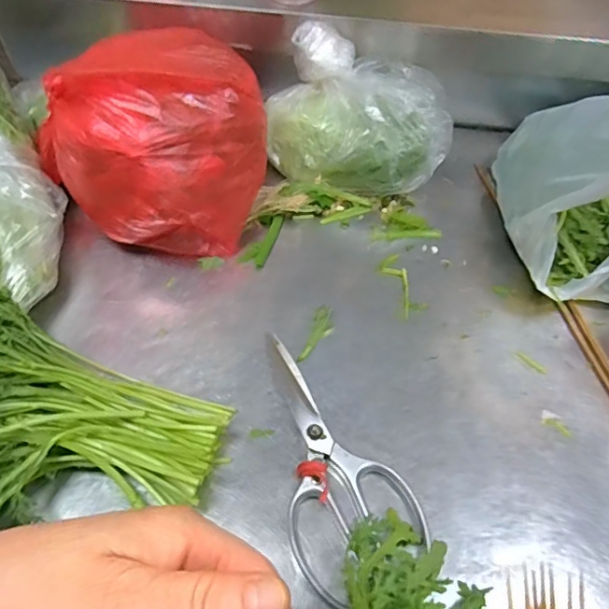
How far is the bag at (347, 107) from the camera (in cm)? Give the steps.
Endpoints: (266, 116), (451, 116)
True size ≈ 19.3 cm
Size in the image = 451 - 266 = 185 px
Focal length ≈ 540 px
Depth = focal length · true size / size in the image = 540 · 19.3 / 185 = 56.3 cm
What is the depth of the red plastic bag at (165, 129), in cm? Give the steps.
Endpoints: (36, 142), (266, 142)
True size ≈ 22.0 cm
Size in the image = 266 - 36 = 230 px
Depth = focal length · true size / size in the image = 540 · 22.0 / 230 = 51.7 cm
